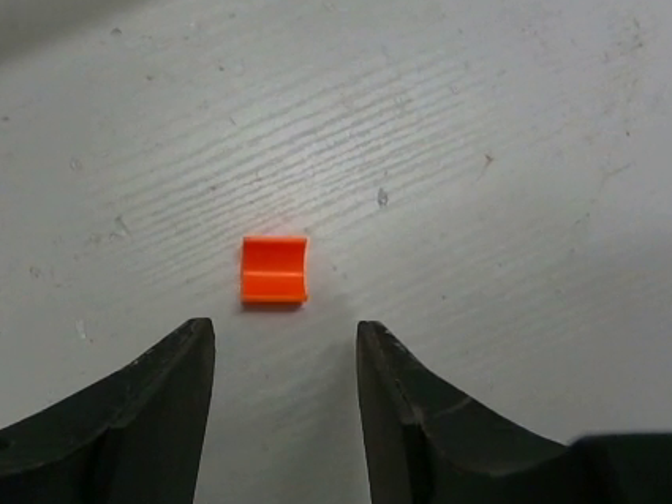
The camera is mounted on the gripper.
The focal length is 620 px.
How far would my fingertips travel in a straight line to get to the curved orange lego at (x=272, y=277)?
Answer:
about 1.6cm
